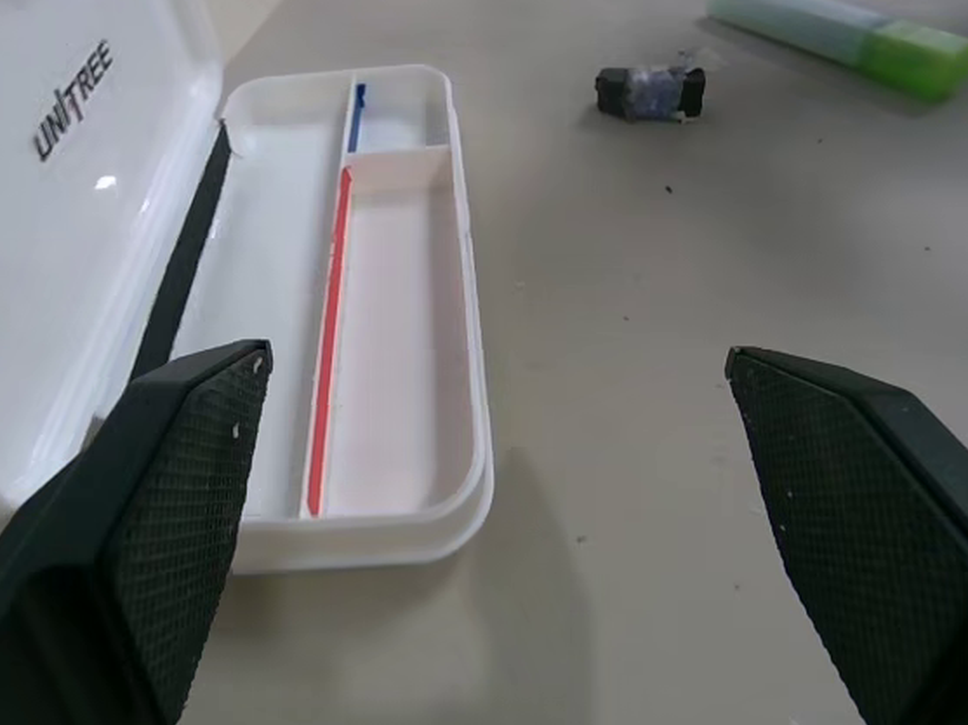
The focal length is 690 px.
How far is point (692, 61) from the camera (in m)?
0.28
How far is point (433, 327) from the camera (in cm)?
19.1
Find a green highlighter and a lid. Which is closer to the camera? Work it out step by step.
Green highlighter: pixel (925, 61), depth ≈ 24.8 cm
Lid: pixel (59, 61), depth ≈ 16.0 cm
Comparison: 16.0 < 24.8
Answer: lid
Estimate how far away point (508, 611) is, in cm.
13.5
